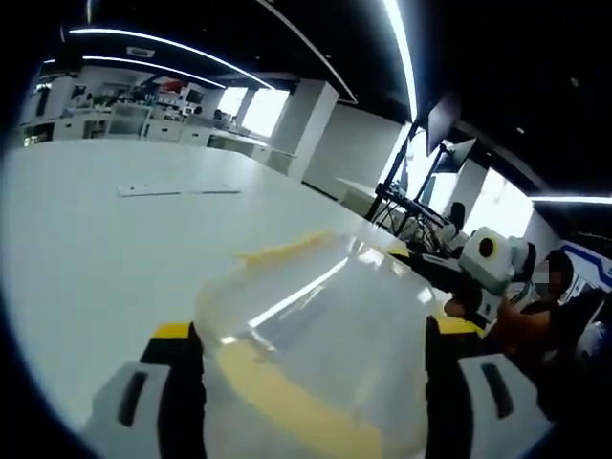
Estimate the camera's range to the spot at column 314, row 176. About 569 centimetres
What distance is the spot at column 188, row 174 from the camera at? About 44 centimetres
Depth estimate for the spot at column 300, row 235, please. About 39 centimetres
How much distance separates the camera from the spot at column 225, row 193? About 43 centimetres
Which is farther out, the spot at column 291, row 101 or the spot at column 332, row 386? The spot at column 291, row 101
